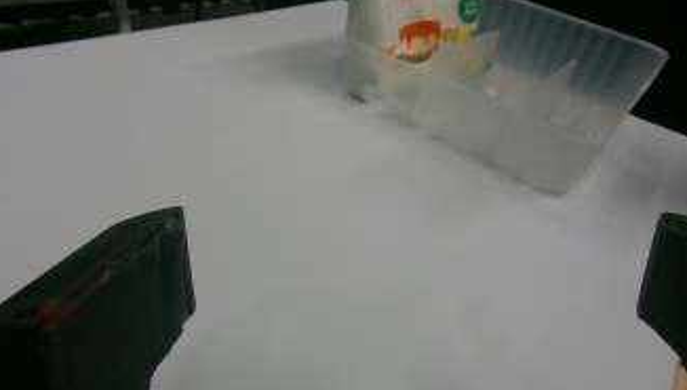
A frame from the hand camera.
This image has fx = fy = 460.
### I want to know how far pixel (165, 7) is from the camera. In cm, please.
Its depth is about 221.8 centimetres.

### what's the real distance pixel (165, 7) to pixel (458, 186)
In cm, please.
roughly 227.7 centimetres

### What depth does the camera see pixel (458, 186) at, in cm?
Close to 31.8 centimetres.

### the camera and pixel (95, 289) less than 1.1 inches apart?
Nope

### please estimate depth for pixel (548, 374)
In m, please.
The camera is 0.203 metres from pixel (548, 374).

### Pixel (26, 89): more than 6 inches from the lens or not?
Yep

